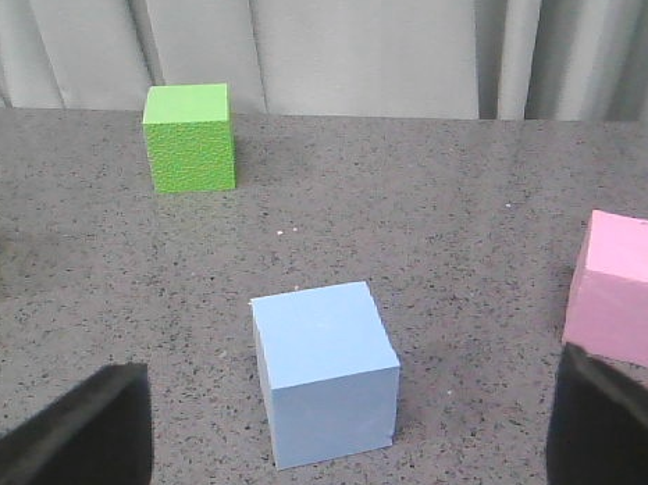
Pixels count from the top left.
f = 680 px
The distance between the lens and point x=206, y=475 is 13.1 in.
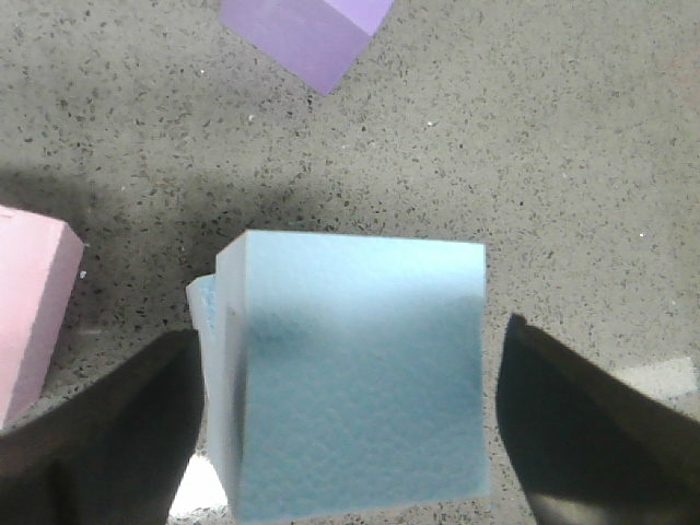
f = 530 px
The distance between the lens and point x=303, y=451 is 4.4 in.
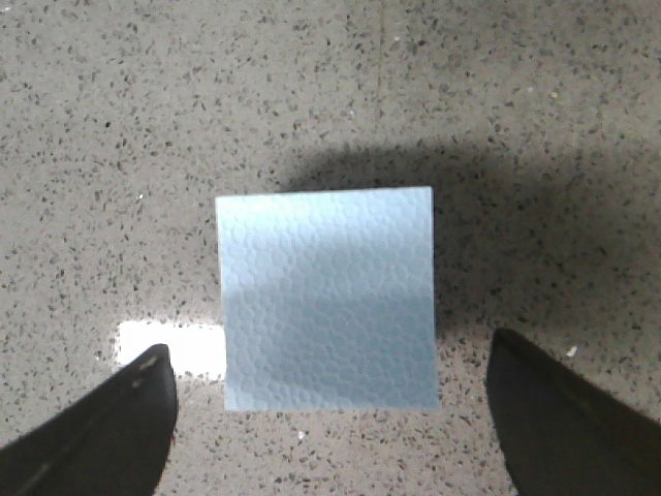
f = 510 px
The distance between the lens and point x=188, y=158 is 8.1 in.
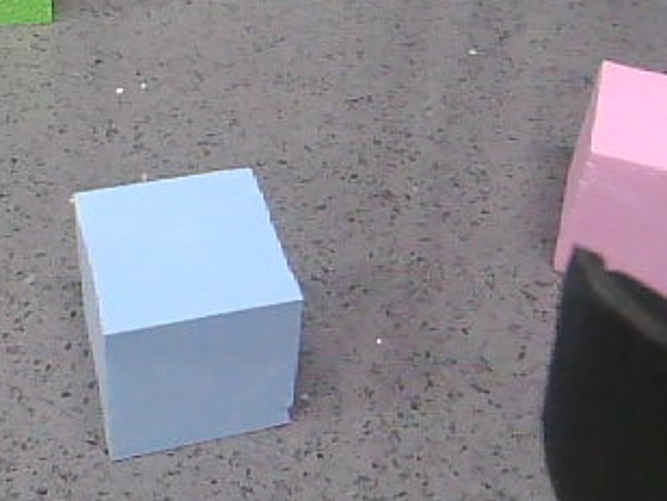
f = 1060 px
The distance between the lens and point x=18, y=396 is 14.0 in.
